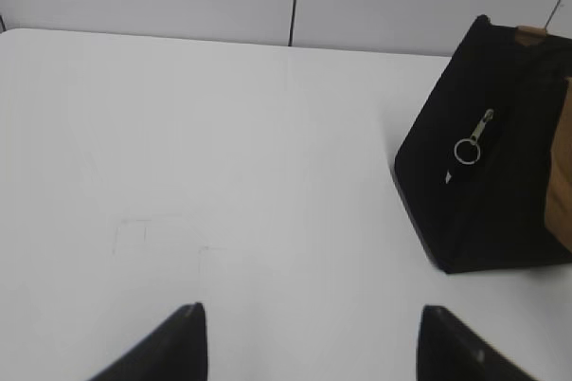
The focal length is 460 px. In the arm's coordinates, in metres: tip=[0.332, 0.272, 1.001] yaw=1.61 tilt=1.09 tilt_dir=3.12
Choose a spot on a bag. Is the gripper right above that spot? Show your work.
Bag: pixel (499, 168)
Spot straight below the gripper: below the image
Error right in the image ≈ 0.150 m
Error up in the image ≈ 0.197 m
Image right, in the arm's axes = (cos(yaw), sin(yaw)) = (cos(1.61), sin(1.61)) = (-0.039, 0.999)
Image up, in the arm's axes = (-sin(yaw), cos(yaw)) = (-0.999, -0.039)
Move = error right · image right + error up · image up = 0.150 · (-0.039, 0.999) + 0.197 · (-0.999, -0.039) = (-0.203, 0.142) m
New position = tip + move = (0.332, 0.272) + (-0.203, 0.142) = (0.129, 0.414) m
Distance to move = √((-0.203)² + 0.142²) = 0.248 m
Lined up (within 0.02 m)? 0.248 ≥ 0.02, so no
